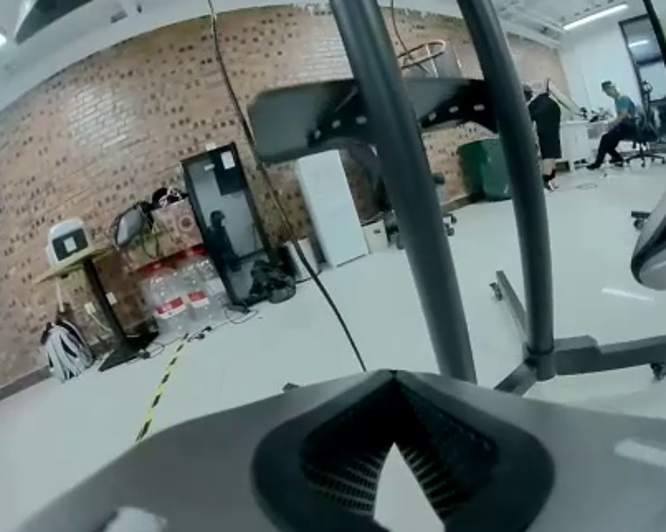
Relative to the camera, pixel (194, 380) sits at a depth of 101.2 cm.
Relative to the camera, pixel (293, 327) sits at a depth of 119.8 cm.
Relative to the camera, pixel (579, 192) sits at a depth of 151.6 cm.
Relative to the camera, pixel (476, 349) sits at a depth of 61.0 cm.
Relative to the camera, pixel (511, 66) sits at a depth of 22.4 cm.
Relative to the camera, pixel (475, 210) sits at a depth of 215.9 cm.
